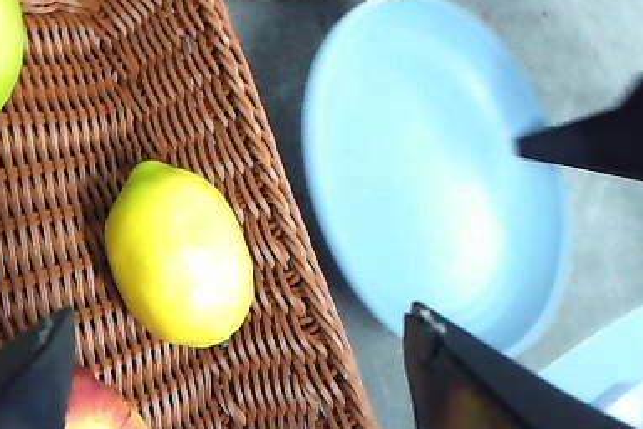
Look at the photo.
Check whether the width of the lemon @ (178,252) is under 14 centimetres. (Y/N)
Y
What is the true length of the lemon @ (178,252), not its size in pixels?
7.9 centimetres
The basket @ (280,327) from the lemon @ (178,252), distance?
6.8 centimetres
